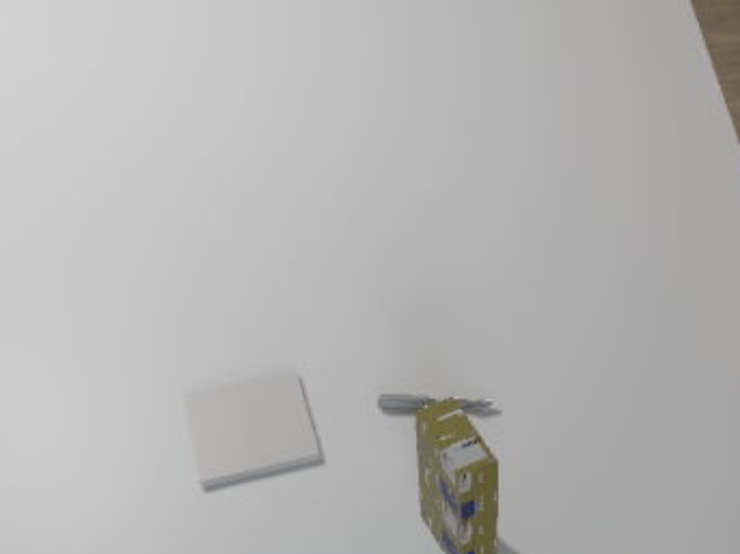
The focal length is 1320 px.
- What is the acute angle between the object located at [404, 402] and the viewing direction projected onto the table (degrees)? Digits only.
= 81
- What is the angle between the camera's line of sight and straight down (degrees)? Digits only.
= 47
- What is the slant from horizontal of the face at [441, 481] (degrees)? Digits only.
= 90
